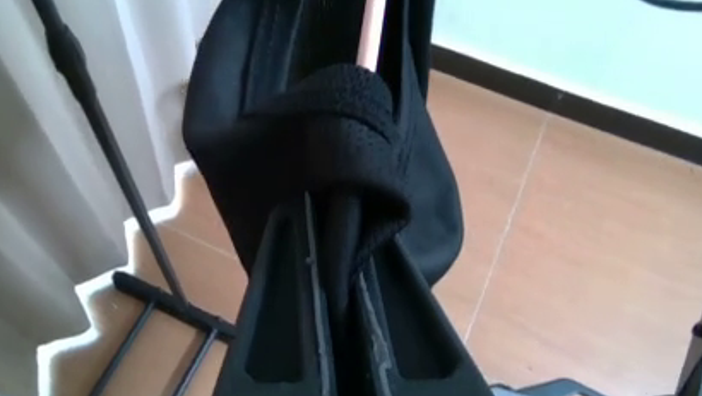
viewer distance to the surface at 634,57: 147.1 cm
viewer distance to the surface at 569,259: 143.5 cm
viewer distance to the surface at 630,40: 144.2 cm
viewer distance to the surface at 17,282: 90.3 cm
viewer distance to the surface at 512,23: 152.6 cm
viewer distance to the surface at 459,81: 172.3 cm
